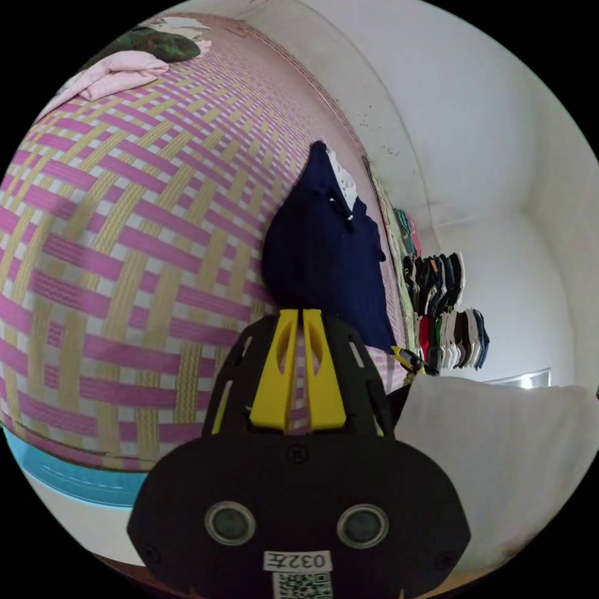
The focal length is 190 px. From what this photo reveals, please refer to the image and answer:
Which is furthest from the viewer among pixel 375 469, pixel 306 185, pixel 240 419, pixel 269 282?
pixel 306 185

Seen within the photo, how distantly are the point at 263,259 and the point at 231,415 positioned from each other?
14.6 cm

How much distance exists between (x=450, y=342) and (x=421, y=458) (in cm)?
123.8

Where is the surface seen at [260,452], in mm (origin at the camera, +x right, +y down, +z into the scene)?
(-12, 45, 43)

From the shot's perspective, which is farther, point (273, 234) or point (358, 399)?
point (273, 234)

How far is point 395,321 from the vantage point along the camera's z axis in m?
0.693

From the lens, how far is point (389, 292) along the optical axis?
2.355ft

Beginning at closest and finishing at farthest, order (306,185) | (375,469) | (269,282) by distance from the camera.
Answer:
(375,469) < (269,282) < (306,185)

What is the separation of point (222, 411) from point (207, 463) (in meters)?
0.024

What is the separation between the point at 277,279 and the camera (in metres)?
0.179

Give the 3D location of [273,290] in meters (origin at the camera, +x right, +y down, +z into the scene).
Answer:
(-0.025, -0.008, 0.181)

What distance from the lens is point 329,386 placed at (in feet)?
0.235

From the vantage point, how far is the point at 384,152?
139.7 cm

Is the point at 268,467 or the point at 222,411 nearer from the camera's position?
the point at 268,467

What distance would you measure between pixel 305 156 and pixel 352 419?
425mm

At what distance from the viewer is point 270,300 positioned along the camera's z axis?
0.180 meters

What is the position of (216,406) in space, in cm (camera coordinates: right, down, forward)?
(-3.4, 4.2, 6.3)

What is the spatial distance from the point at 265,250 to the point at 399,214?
2.461m

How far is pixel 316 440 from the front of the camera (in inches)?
1.85

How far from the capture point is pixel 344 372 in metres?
0.077

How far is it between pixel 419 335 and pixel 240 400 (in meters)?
1.237

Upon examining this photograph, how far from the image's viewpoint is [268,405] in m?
0.064
